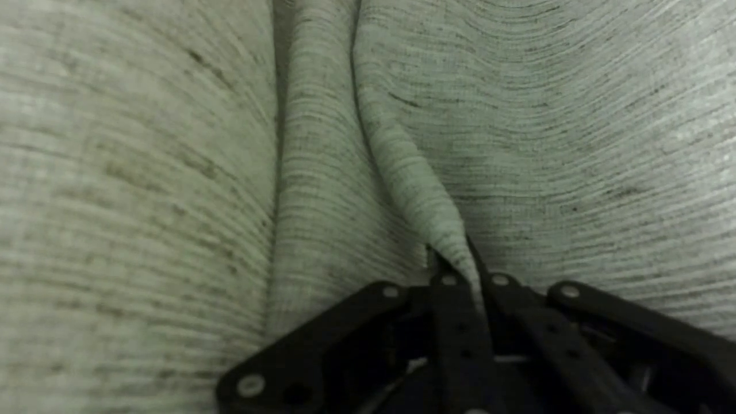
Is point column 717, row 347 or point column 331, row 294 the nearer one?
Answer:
point column 717, row 347
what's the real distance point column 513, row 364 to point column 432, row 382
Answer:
about 0.020 metres
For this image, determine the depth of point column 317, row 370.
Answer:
about 0.091 metres
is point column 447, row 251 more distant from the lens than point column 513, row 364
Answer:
yes
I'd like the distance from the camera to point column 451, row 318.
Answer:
about 0.101 metres
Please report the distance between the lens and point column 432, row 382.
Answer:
about 0.089 metres
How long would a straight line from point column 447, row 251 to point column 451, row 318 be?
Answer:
about 0.038 metres
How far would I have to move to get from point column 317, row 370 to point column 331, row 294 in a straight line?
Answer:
about 0.046 metres
